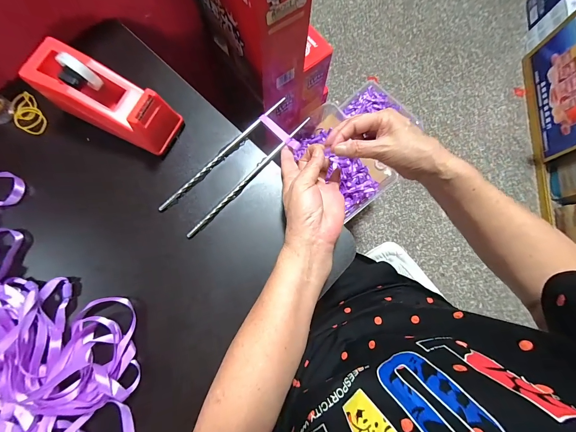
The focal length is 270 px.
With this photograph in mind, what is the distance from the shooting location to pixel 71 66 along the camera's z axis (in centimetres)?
29.7

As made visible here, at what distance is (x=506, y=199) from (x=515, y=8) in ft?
6.71

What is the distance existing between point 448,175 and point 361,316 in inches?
8.39

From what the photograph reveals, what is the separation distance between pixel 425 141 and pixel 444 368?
220mm

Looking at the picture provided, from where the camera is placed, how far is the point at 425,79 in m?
1.36

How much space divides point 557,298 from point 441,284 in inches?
38.57

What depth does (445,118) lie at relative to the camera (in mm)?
1303

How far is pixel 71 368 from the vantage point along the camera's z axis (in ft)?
0.96

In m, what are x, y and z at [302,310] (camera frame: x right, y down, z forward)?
(0.015, 0.099, 0.276)

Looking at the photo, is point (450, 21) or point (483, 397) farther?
point (450, 21)

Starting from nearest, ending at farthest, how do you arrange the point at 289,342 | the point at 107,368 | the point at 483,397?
the point at 483,397 < the point at 289,342 < the point at 107,368

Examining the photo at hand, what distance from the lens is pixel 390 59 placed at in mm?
1392

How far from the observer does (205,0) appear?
1.621ft

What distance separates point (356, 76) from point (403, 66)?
0.27m

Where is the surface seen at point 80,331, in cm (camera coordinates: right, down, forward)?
(-23.3, 13.0, 30.5)

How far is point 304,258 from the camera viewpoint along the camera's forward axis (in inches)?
11.02

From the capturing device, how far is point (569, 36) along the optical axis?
1.18 meters

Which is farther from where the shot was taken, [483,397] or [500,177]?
[500,177]

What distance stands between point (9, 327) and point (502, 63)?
6.757 ft

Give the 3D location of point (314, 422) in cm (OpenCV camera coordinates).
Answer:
(2.6, 19.5, 24.6)

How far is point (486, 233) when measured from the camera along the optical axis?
0.30 m

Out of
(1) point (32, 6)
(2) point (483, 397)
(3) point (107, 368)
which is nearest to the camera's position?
(2) point (483, 397)
